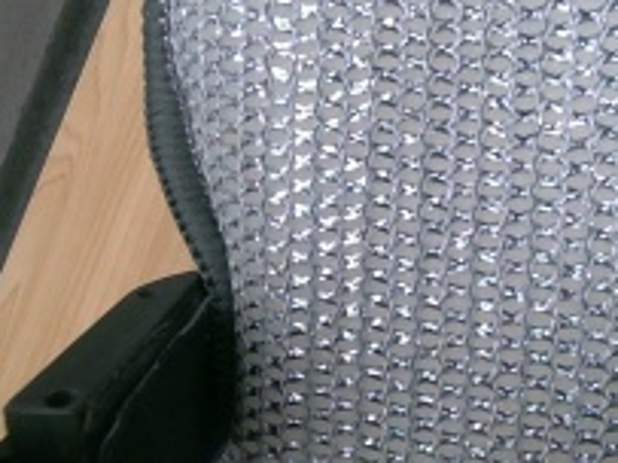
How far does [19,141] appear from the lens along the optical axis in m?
1.348

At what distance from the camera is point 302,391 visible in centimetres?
8.5

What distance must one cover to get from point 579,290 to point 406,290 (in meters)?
0.021

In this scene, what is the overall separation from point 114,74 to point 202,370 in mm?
342

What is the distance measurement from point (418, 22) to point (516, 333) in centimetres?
3.9

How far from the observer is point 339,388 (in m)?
0.084

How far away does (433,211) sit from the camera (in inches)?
3.15

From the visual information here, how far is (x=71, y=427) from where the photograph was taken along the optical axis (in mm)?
64

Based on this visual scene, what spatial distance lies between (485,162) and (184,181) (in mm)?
39

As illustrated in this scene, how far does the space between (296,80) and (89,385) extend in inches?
1.63

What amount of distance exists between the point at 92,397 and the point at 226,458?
2.8cm

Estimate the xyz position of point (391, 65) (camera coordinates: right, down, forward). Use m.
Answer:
(0.010, -0.020, 0.080)

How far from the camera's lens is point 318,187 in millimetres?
82

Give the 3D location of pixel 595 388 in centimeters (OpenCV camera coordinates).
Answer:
(3.5, 1.9, 7.7)

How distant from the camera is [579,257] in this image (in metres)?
0.077

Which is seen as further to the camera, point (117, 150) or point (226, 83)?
point (117, 150)

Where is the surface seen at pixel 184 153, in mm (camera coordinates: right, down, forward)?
(-16, -10, 89)

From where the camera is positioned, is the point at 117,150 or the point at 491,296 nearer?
the point at 491,296

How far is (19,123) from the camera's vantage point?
1.345 meters

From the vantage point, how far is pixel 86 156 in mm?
401

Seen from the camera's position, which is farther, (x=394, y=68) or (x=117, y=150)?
(x=117, y=150)
